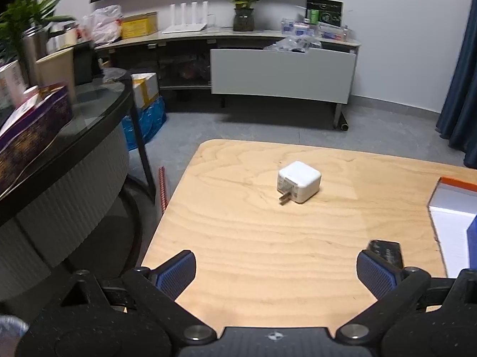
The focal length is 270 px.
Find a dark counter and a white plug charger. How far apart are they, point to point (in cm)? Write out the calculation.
Dark counter: pixel (61, 134), depth ≈ 28.5 cm
White plug charger: pixel (299, 181), depth ≈ 29.0 cm
Difference in the image plane ≈ 34.5 cm
Depth difference = 29.0 - 28.5 = 0.5 cm
Distance = sqrt(difference in the image plane^2 + depth difference^2) = sqrt(34.5^2 + 0.5^2) = 34.5 cm
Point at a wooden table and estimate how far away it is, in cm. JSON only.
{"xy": [250, 227], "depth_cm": 27.1}
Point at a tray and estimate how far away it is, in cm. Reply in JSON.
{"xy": [457, 191], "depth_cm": 28.9}
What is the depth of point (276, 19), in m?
1.235
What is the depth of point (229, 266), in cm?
23.3
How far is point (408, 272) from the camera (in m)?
0.091
